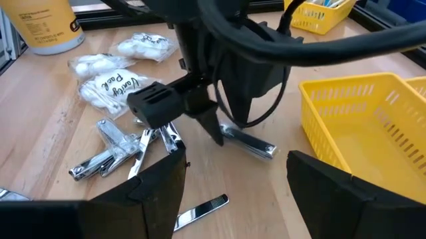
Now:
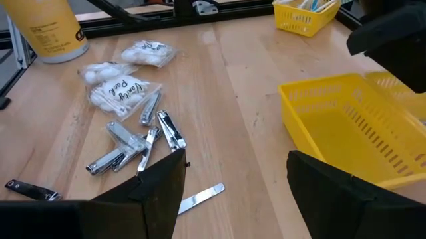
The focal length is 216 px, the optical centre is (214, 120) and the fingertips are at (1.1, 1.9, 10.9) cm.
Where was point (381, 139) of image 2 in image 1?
[420, 152]
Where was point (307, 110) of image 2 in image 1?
[330, 113]
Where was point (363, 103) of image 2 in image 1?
[398, 109]
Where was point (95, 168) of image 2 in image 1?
[80, 172]
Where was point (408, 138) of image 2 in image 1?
out of view
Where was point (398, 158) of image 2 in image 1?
out of view
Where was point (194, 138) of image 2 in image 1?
[195, 141]
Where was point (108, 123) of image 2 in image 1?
[98, 121]
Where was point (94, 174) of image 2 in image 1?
[78, 179]
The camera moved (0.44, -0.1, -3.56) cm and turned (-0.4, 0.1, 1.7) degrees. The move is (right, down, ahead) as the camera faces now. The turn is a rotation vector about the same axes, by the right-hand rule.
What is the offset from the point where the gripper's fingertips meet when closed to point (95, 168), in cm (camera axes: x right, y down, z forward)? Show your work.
Same point in image 1: (80, 172)
Lens distortion: small
Without the rotation = (80, 172) rotated by (0.4, -0.1, -1.7) degrees = (81, 174)
Parallax in x = 81 - 95 = -14 px
Pixels from centre = 81 - 214 = -133 px
Depth = (focal length · move right - pixels from centre · move ahead) / parallax = (216 · 0.44 - (-133) · (-3.56)) / (-14) = (95.04 - 473.48) / (-14) = -378.44 / (-14) = 27.0 cm
Right of the camera ≈ -15.0 cm
Down from the camera ≈ 6.1 cm
From the fingertips = (right, down, depth) - fingertips = (-15.0, 6.1, 27.0) - (1.1, 1.9, 10.9) = (-16.1, 4.2, 16.1) cm
Would closing now pinch that exact spot? no
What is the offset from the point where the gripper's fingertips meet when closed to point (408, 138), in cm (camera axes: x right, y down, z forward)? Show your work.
Same point in image 1: out of view, so can't triangulate
Depth ≈ 22.0 cm
Right of the camera ≈ 20.1 cm
Down from the camera ≈ 1.9 cm
From the fingertips = (right, down, depth) - fingertips = (20.1, 1.9, 22.0) - (1.1, 1.9, 10.9) = (19.0, 0.0, 11.1) cm
Would closing now pinch that exact spot? no
